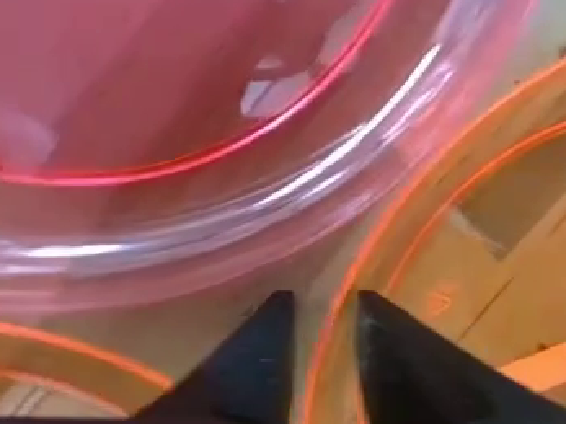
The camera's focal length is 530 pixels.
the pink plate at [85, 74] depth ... 8.2 cm
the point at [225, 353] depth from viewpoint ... 7.5 cm
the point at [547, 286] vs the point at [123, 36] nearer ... the point at [123, 36]
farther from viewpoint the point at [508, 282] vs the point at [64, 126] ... the point at [508, 282]
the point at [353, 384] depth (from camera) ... 11.1 cm
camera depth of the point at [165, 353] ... 9.8 cm
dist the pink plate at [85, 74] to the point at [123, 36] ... 0.8 cm
